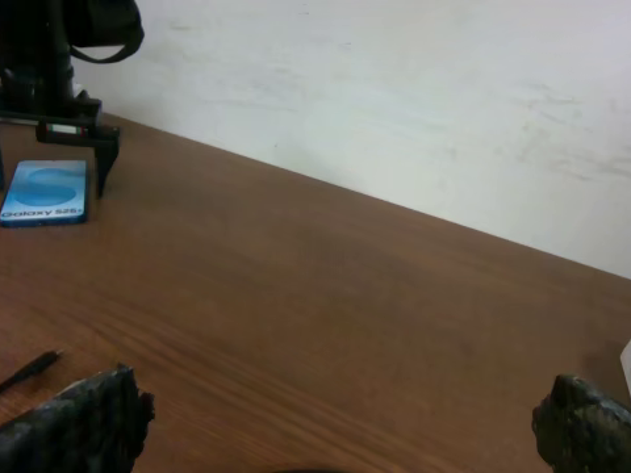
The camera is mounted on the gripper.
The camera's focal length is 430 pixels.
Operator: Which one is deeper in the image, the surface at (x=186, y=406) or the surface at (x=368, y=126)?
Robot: The surface at (x=368, y=126)
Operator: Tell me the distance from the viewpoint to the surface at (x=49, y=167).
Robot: Approximately 21.8 inches
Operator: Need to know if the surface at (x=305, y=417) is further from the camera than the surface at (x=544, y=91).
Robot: No
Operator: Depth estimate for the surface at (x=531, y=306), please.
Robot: Approximately 17.9 inches
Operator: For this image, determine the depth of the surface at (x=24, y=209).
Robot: Approximately 18.1 inches
